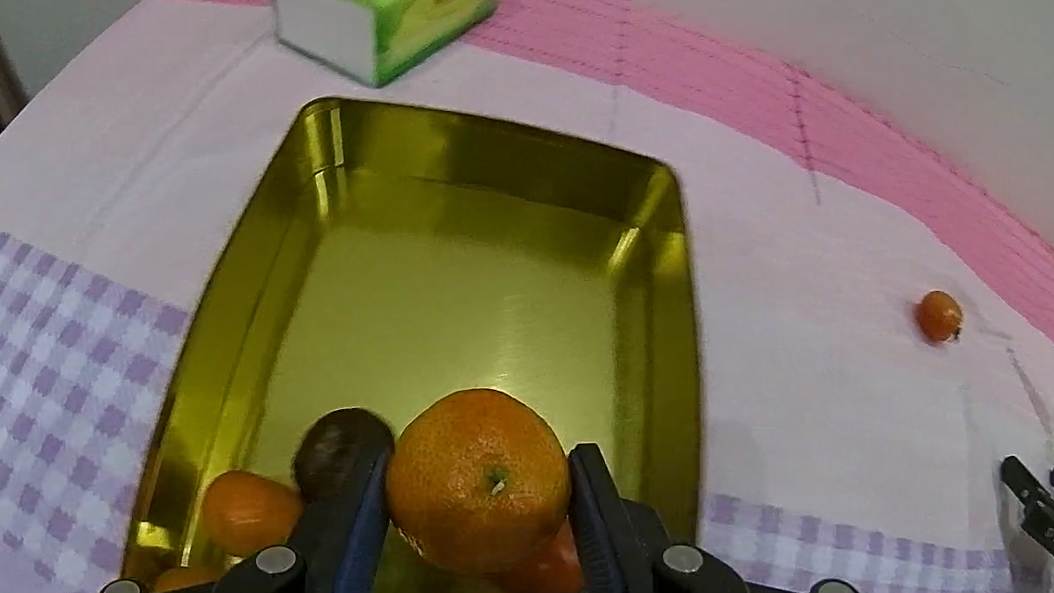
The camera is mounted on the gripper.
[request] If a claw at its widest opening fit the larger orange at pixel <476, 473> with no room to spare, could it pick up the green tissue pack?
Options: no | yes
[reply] no
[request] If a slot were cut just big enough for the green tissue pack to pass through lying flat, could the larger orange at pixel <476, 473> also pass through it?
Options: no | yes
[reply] yes
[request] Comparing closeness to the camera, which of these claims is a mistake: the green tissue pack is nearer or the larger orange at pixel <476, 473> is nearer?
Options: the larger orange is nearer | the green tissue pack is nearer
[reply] the green tissue pack is nearer
